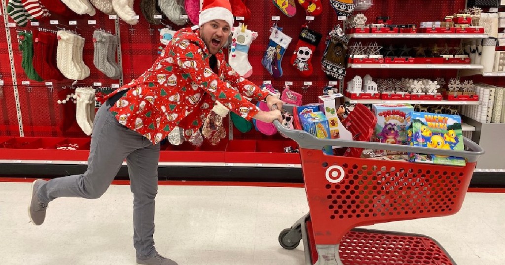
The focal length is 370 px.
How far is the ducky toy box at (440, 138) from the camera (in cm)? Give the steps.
Endpoints: (410, 138), (462, 138)
Physical size ≈ 25.1 cm
Apparent size = 462 - 410 = 52 px
Distance = focal length · physical size / apparent size = 370 · 25.1 / 52 = 178.6 cm
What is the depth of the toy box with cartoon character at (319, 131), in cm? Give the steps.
Endpoints: (318, 111), (326, 154)
Physical size ≈ 22.6 cm
Apparent size = √((326 - 318)² + (154 - 111)²) = 44 px
Distance = focal length · physical size / apparent size = 370 · 22.6 / 44 = 190.0 cm
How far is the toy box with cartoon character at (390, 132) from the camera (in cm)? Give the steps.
Endpoints: (392, 103), (392, 154)
Physical size ≈ 25.9 cm
Apparent size = 154 - 103 = 51 px
Distance = focal length · physical size / apparent size = 370 · 25.9 / 51 = 187.9 cm
